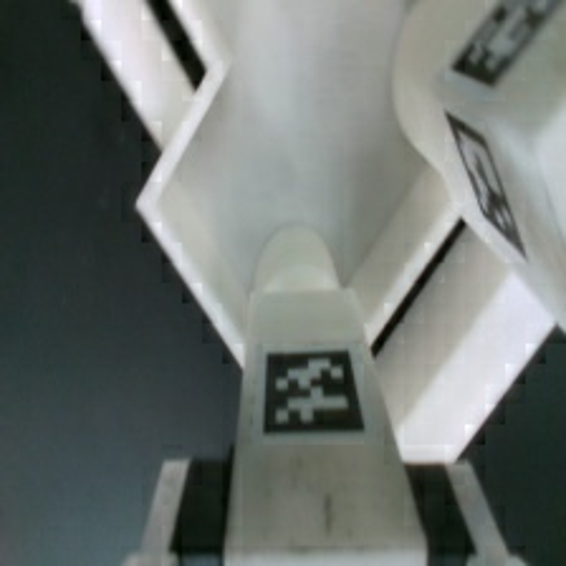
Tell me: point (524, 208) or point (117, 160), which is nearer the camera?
Point (524, 208)
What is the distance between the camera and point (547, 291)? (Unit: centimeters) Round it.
Approx. 8 centimetres
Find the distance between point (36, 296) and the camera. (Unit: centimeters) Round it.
Approx. 15 centimetres
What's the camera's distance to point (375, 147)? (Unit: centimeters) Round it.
Approx. 15 centimetres
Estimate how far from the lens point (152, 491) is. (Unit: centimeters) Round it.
Approx. 17 centimetres
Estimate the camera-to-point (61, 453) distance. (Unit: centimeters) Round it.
Approx. 17 centimetres
